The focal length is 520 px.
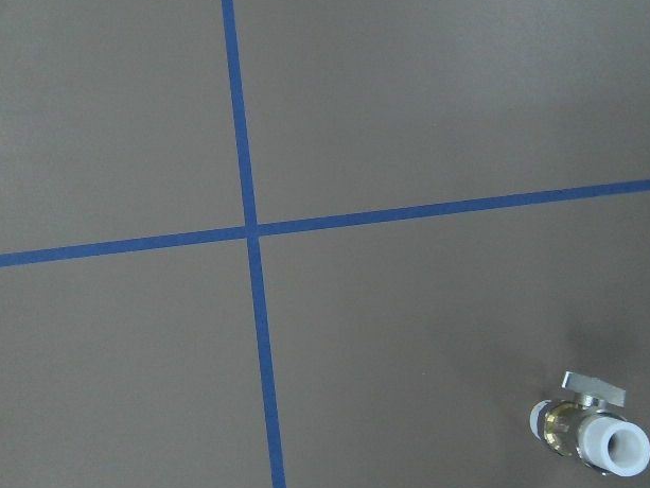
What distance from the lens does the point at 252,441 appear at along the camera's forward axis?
0.408 meters

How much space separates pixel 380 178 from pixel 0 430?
352 mm

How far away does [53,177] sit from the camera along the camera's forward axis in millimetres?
436

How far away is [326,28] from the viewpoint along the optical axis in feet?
1.525

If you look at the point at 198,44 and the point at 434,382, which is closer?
the point at 434,382

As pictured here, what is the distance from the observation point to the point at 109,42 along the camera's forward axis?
457 millimetres

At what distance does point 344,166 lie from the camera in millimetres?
444

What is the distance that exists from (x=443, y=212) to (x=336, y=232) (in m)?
0.094

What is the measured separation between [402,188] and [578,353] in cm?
20.5

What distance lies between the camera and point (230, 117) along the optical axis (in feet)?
1.473

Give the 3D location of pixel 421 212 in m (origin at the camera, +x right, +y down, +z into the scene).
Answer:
(0.083, -0.027, 0.440)

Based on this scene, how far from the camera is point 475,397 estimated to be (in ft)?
1.364

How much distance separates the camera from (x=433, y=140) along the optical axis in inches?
17.75

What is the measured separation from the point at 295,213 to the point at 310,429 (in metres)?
0.173

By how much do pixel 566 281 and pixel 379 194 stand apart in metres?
0.179

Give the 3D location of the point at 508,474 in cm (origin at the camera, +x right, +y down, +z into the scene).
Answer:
(14.8, 18.7, 40.7)

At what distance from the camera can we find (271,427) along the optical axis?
1.345 feet

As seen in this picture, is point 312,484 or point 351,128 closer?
point 312,484

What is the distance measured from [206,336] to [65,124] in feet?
0.695

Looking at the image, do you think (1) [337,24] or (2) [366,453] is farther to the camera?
(1) [337,24]

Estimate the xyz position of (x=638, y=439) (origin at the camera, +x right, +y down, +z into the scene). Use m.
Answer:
(0.199, 0.124, 0.312)
